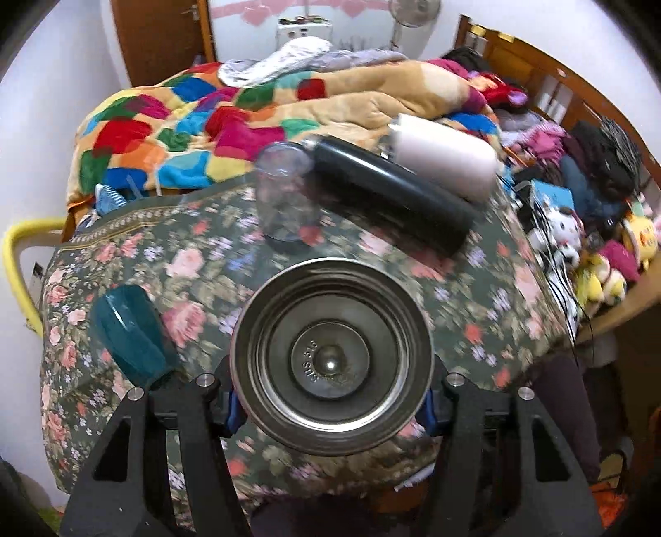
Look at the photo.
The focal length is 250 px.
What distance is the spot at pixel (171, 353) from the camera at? About 18.9 cm.
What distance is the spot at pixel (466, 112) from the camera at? About 58.2 cm.
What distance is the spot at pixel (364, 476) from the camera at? About 16.6 cm.
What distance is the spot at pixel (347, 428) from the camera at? About 7.3 cm.
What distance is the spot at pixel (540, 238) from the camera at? About 46.4 cm.
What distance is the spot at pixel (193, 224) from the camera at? About 27.9 cm.
